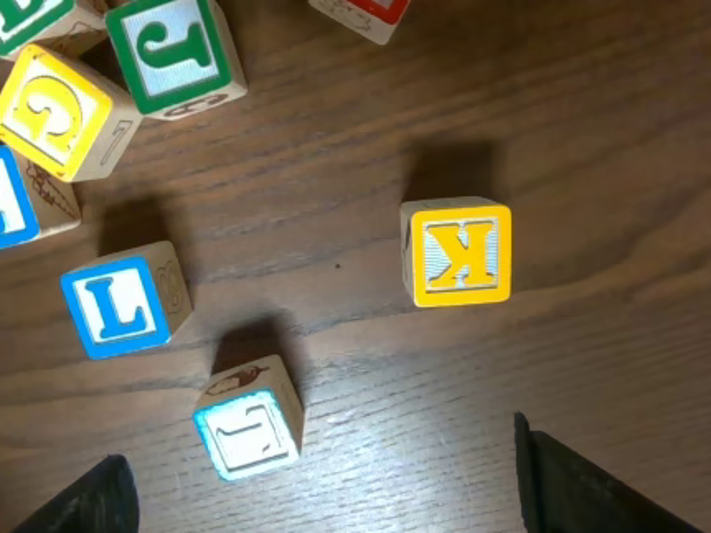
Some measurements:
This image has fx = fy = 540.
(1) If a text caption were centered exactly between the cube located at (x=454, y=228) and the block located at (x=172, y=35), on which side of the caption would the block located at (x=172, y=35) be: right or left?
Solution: left
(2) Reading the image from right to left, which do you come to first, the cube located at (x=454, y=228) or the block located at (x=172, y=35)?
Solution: the cube
